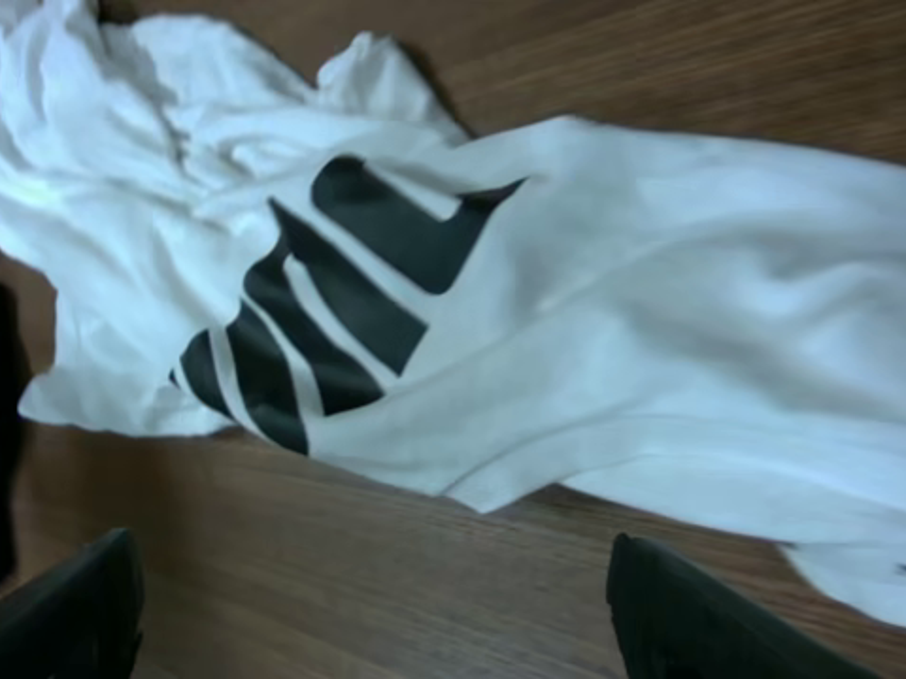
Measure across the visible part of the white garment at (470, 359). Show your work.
Real span: about 11.8 cm
Edge pixels: (439, 493), (526, 126)
Apparent span = sqrt((526 - 439)^2 + (493 - 126)^2) = 377 px
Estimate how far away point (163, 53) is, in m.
0.38
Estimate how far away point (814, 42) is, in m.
0.17
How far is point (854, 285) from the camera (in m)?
0.13
